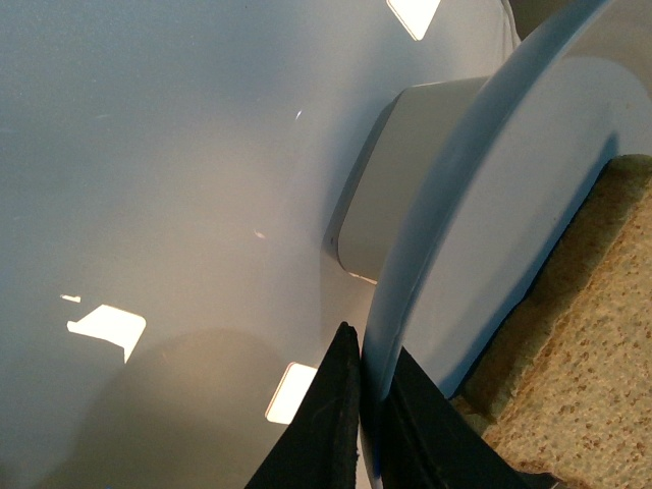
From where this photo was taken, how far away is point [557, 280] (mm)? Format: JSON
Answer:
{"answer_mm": 136}
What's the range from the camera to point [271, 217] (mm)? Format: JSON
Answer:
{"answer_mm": 420}
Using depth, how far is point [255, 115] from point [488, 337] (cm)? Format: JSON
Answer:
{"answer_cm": 32.6}
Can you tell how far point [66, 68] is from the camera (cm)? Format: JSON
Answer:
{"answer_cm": 29.5}
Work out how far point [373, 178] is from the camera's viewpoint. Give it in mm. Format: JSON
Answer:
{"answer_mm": 443}
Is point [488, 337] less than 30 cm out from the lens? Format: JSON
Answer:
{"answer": true}
